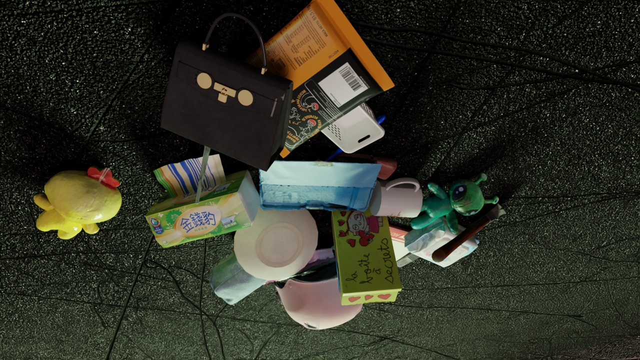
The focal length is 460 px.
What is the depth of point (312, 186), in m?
0.894
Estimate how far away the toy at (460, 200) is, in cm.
99.6
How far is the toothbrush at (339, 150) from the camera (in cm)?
84.7
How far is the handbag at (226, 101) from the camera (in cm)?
64.9
